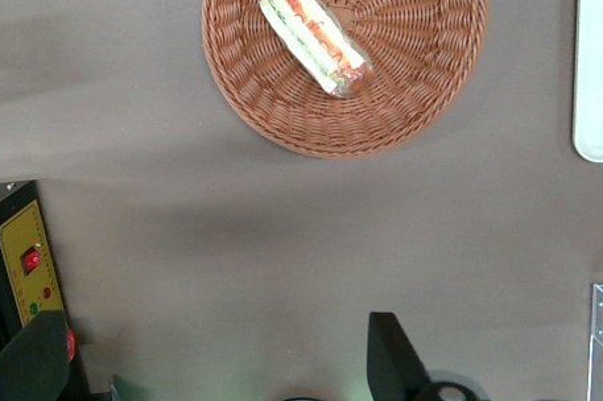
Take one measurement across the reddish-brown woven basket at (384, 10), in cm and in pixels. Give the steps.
Real span ≈ 28.8 cm
Edge pixels: (203, 10), (486, 10)
Apparent span = 486 - 203 = 283 px
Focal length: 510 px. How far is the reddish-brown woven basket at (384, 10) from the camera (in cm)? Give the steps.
Depth = focal length * real span / apparent span = 510 * 28.8 / 283 = 51.9 cm
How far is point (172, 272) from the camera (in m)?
0.679
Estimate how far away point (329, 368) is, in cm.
70.6
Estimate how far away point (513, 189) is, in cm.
62.4
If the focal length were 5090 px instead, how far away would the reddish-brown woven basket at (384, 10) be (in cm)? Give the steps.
Depth = focal length * real span / apparent span = 5090 * 28.8 / 283 = 518.0 cm
